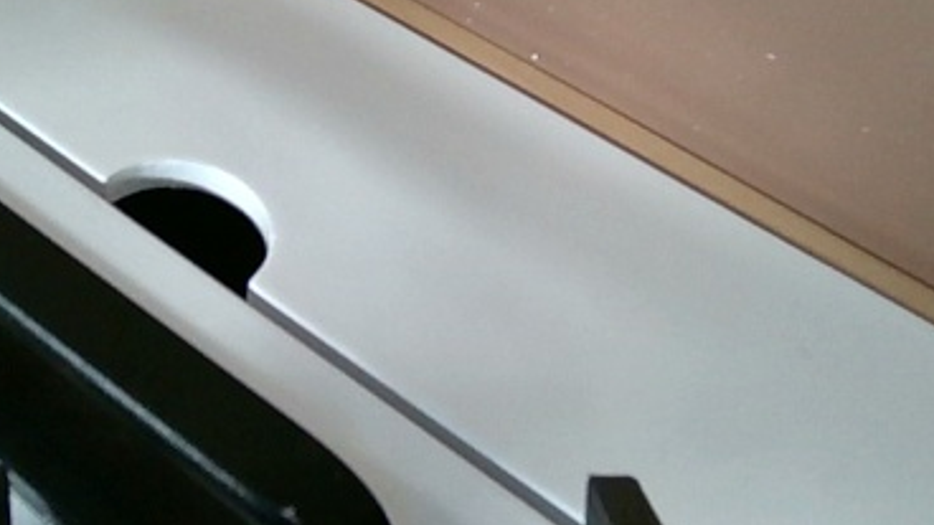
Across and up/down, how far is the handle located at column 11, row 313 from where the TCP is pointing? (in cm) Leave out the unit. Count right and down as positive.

(-4.6, -3.3)

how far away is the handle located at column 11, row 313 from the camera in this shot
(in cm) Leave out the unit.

15.3

